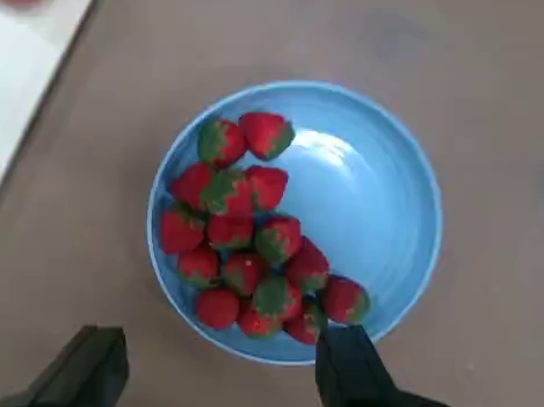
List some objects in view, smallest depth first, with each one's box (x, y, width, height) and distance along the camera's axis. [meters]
- red strawberry: [202, 168, 51, 48], 0.265 m
- red strawberry: [198, 117, 49, 51], 0.280 m
- red strawberry: [239, 111, 56, 49], 0.284 m
- red strawberry: [252, 276, 50, 45], 0.289 m
- red strawberry: [245, 166, 44, 45], 0.291 m
- red strawberry: [254, 216, 48, 51], 0.292 m
- red strawberry: [169, 162, 46, 48], 0.293 m
- red strawberry: [161, 203, 44, 51], 0.295 m
- red strawberry: [206, 216, 48, 33], 0.295 m
- red strawberry: [222, 253, 46, 44], 0.301 m
- red strawberry: [284, 237, 45, 55], 0.302 m
- red strawberry: [177, 244, 42, 45], 0.303 m
- red strawberry: [194, 289, 46, 41], 0.308 m
- red strawberry: [238, 301, 44, 38], 0.308 m
- red strawberry: [322, 276, 48, 48], 0.310 m
- red strawberry: [284, 298, 43, 46], 0.310 m
- blue bowl: [146, 81, 296, 284], 0.320 m

